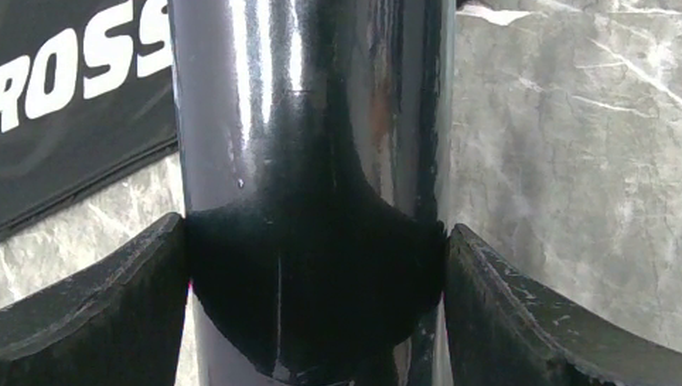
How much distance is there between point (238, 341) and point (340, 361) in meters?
0.02

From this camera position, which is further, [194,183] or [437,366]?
[437,366]

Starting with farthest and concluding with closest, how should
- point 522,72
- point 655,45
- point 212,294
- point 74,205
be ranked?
point 74,205
point 522,72
point 655,45
point 212,294

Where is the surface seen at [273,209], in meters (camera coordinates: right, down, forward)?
(-0.013, 0.003, 0.122)

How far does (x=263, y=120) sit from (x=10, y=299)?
32.9 cm

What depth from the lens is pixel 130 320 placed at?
0.339 ft

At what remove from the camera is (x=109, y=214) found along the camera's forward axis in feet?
1.15

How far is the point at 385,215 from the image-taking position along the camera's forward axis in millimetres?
125

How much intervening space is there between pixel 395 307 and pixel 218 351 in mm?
40

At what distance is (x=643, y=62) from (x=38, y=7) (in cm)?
35.8

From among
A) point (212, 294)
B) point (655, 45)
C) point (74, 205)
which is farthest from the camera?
point (74, 205)

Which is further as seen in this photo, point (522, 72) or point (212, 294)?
point (522, 72)

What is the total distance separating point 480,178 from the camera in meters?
0.26

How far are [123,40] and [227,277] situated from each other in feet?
0.90

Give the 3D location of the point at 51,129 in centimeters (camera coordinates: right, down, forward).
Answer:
(-17.7, -3.9, 37.4)

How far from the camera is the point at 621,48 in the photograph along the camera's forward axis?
0.803 feet

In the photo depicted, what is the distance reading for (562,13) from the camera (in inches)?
10.10

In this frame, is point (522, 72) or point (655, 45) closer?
point (655, 45)

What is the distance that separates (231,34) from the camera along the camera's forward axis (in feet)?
0.38

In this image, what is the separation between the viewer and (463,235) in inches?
5.24

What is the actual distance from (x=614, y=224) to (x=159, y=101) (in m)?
0.24

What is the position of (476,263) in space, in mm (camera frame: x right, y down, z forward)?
(26, 13, 117)

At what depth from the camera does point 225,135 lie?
4.82 inches
